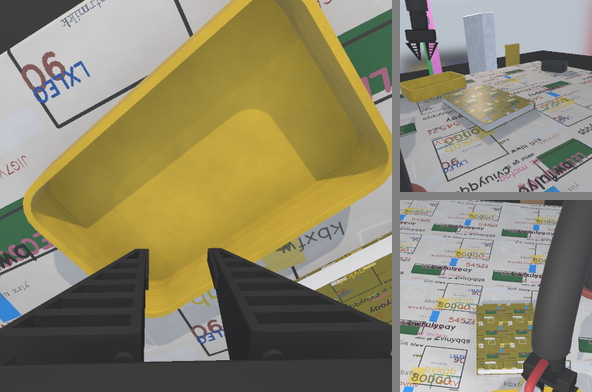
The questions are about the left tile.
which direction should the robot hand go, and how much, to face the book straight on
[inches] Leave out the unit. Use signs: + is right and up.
+6.4, -3.3
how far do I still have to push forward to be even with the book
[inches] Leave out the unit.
3.4
